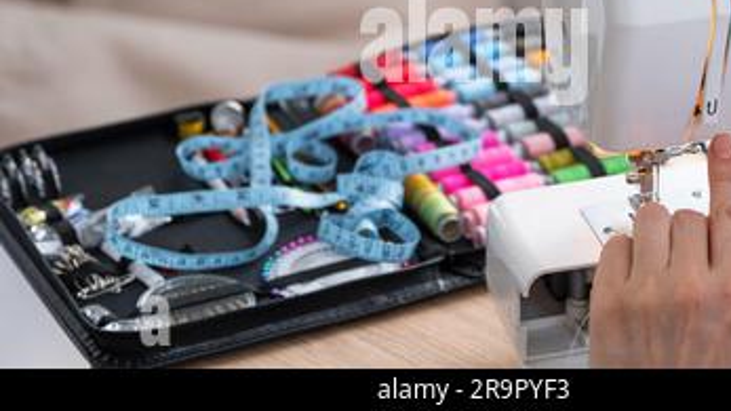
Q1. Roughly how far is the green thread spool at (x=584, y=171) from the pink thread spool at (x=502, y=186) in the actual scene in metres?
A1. 0.05 m

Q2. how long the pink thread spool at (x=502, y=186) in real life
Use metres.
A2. 0.05 m

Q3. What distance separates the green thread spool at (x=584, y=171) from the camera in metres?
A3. 1.38 m

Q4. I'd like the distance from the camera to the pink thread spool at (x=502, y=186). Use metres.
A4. 1.37 m

